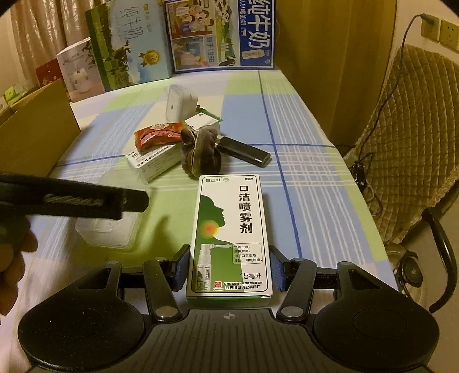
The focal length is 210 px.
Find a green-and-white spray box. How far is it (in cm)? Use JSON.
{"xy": [230, 266], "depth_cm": 12.0}
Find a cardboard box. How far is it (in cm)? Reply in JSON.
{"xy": [150, 165], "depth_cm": 23.9}
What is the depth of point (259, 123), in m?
0.32
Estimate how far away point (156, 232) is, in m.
0.20
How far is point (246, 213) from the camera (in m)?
0.15
